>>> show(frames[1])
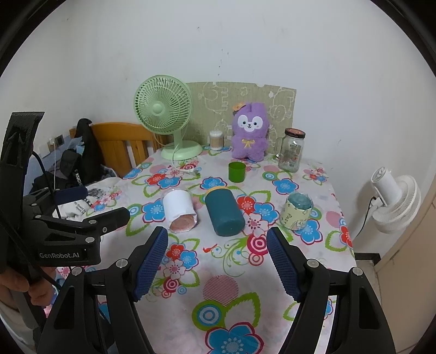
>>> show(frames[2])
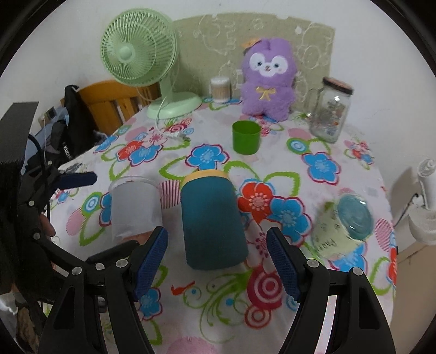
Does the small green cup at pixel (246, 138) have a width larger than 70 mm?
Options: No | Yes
No
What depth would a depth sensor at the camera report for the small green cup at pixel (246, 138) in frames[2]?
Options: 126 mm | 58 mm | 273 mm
273 mm
